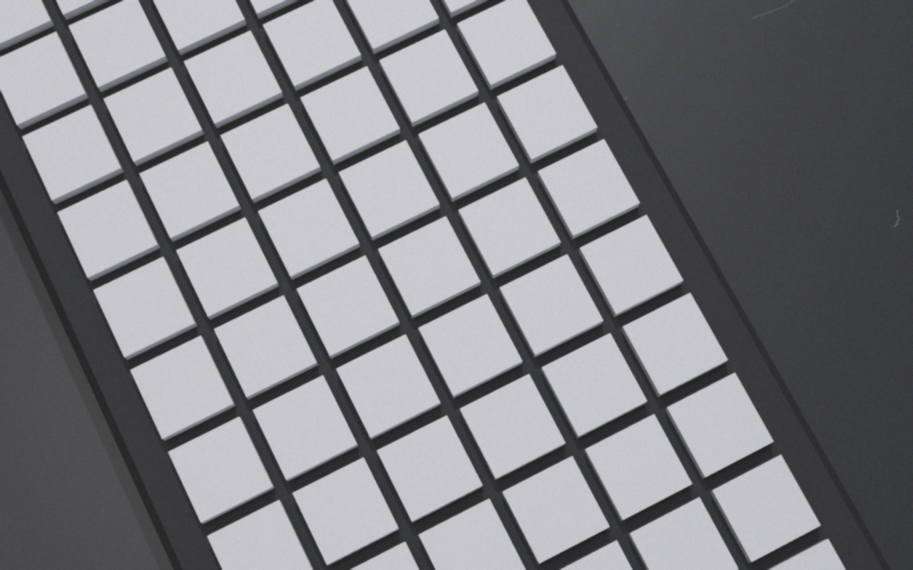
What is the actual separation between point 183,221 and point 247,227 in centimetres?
1.4

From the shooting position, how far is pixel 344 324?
0.30m

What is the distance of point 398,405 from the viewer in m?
0.30

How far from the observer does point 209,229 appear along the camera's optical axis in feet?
1.01

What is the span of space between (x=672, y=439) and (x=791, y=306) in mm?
45

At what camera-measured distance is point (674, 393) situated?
0.985ft

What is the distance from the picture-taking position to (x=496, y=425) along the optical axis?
0.30 meters

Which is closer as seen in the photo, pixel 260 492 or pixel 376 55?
pixel 260 492

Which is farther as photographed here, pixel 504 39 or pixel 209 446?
pixel 504 39

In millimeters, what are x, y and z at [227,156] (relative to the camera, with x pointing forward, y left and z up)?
(312, 50, 28)

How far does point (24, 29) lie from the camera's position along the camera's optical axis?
316 millimetres

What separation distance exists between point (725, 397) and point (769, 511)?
0.96 inches

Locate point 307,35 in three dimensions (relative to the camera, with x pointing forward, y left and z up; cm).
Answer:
(31.6, 3.2, 5.4)

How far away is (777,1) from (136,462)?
17.8 cm

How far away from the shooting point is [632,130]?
0.31 metres

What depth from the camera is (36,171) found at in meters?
0.31

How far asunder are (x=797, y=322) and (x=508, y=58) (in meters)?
0.09

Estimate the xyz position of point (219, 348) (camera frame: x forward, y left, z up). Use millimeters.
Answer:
(303, 50, -13)

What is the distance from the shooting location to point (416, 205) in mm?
307

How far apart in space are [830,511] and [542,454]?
60mm
